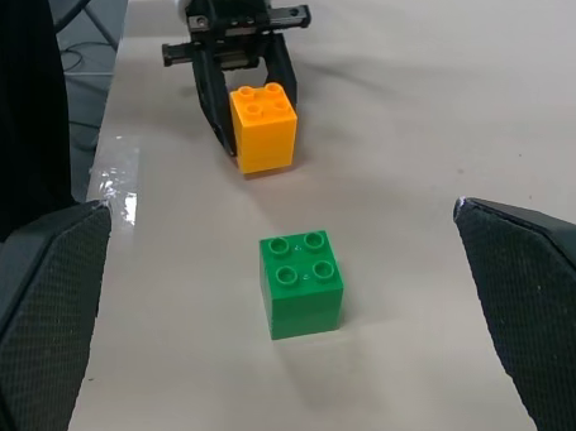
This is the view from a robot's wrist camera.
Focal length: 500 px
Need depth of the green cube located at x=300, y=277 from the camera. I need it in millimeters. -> 201 mm
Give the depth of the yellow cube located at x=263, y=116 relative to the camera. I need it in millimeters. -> 263 mm
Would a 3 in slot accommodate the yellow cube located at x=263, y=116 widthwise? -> yes
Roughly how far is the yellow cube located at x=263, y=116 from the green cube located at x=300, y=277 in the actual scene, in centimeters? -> 9.5 cm
